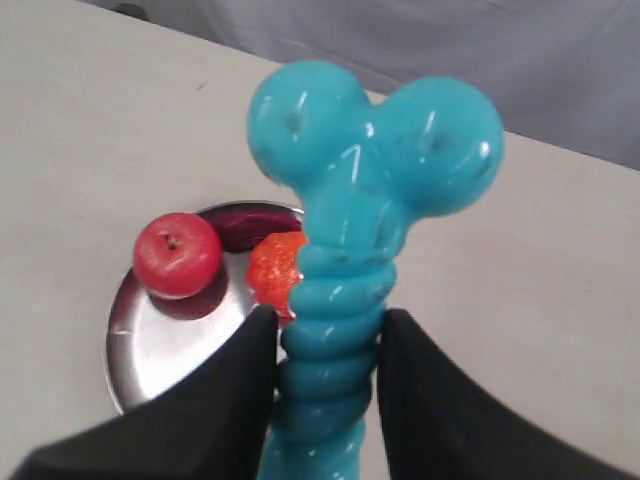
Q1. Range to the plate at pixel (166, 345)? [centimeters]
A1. 47.8 centimeters

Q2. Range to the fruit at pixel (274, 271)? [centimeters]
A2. 45.7 centimeters

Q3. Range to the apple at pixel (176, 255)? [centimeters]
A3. 44.6 centimeters

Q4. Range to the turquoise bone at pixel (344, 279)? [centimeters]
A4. 11.0 centimeters

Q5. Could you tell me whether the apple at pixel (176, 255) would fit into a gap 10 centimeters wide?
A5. Yes

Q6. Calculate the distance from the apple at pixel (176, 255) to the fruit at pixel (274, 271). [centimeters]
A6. 8.9 centimeters

